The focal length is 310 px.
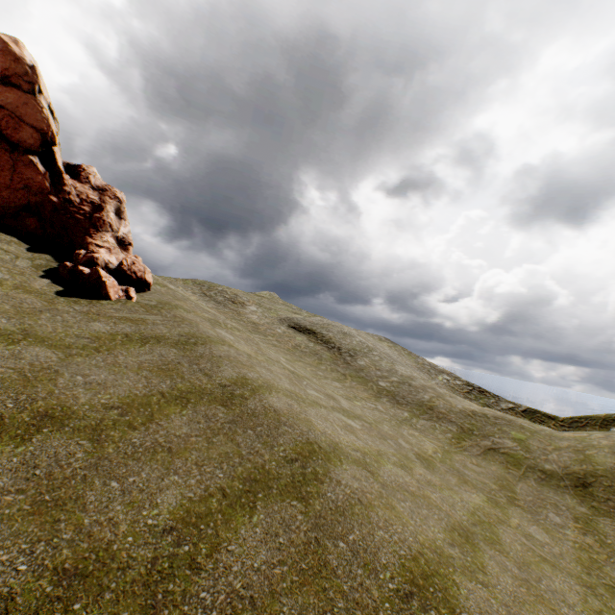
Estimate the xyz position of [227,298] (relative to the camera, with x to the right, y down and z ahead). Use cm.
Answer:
(-1045, -119, 4003)

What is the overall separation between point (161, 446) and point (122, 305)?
7342 mm

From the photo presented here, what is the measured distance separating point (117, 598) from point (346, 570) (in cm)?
354

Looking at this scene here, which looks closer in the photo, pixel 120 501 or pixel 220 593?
pixel 220 593

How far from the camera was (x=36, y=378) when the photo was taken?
6855mm

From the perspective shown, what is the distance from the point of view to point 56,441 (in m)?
5.75

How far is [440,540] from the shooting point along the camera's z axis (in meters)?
7.45

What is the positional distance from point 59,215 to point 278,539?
16.6 metres

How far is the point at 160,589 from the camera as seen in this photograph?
4.32 m

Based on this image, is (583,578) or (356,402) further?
(356,402)

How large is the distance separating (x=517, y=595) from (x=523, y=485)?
1052 cm

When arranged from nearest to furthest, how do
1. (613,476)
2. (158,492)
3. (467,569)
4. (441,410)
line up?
1. (158,492)
2. (467,569)
3. (613,476)
4. (441,410)

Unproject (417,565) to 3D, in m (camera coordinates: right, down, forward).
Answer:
(2.13, 4.99, 5.94)

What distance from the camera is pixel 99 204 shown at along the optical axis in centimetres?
1595

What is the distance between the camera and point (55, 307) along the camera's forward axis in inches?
388

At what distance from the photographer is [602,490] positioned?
15.4 meters

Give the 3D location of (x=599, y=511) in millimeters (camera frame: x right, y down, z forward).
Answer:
(13463, 9427, 14195)

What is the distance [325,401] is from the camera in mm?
14234

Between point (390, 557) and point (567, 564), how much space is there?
9.12 meters

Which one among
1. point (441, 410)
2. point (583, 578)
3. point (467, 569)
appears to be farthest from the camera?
point (441, 410)

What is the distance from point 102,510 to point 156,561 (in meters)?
1.24

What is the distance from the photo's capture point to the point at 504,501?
13.6 meters

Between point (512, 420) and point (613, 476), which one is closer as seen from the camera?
point (613, 476)
